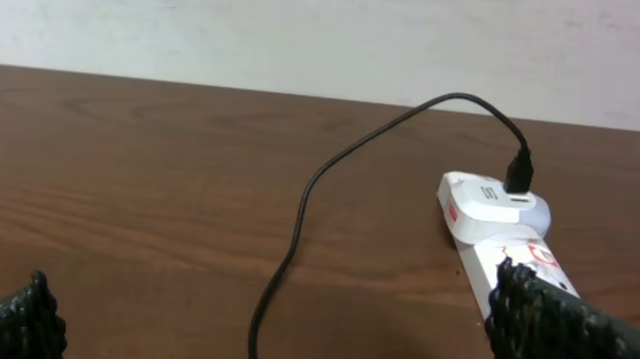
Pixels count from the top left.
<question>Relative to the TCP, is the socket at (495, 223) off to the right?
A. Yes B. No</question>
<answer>A</answer>
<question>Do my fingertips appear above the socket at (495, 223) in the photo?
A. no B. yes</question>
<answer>A</answer>
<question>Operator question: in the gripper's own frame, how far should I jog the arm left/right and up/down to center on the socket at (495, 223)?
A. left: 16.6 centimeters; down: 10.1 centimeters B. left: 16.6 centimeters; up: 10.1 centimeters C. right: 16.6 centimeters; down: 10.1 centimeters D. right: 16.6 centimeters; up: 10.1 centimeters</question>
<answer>C</answer>
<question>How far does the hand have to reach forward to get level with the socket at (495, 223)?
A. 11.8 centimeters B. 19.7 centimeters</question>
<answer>B</answer>
